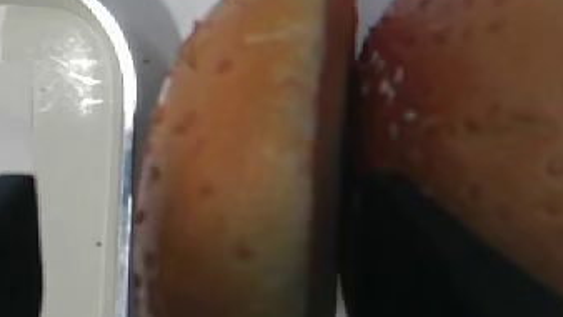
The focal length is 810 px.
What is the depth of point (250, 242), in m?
0.10
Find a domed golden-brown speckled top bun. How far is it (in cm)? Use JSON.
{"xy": [235, 274], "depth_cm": 9.7}
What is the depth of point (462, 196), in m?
0.11
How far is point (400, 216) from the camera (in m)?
0.10
